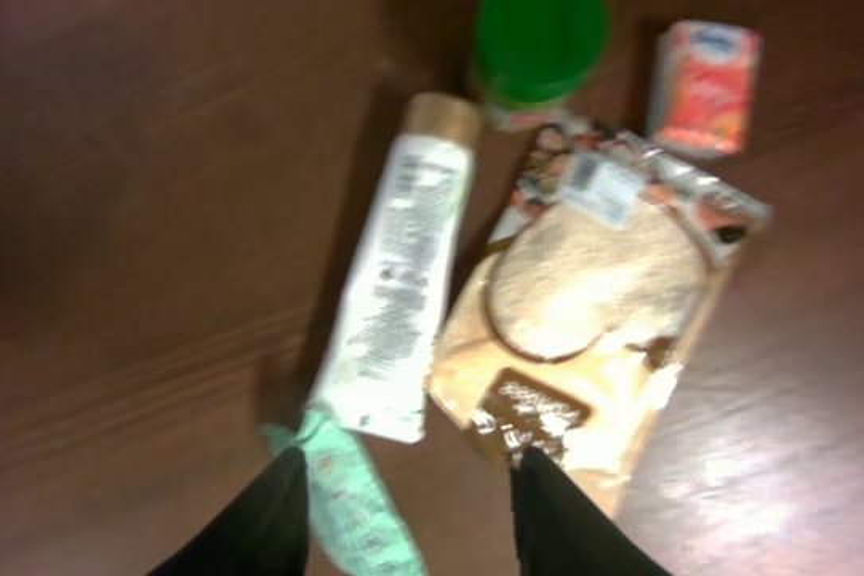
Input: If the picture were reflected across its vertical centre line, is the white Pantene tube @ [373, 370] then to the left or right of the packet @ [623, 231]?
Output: right
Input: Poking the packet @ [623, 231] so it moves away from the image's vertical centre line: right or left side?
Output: left
